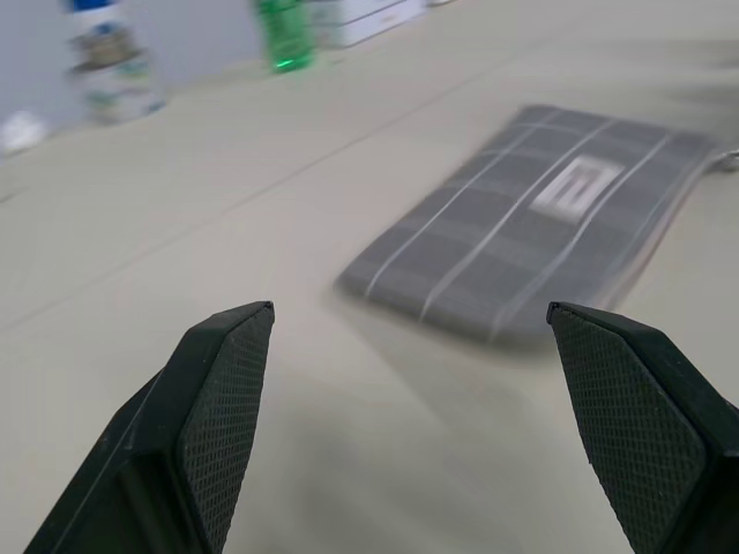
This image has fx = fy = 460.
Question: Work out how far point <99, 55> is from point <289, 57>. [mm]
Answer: 203 millimeters

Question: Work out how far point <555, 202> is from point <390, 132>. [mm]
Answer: 180 millimeters

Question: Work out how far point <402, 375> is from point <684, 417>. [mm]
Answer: 119 millimeters

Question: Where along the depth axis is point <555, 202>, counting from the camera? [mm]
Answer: 236 millimeters

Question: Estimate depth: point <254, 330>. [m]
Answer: 0.092 meters

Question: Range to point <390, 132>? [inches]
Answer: 14.8 inches

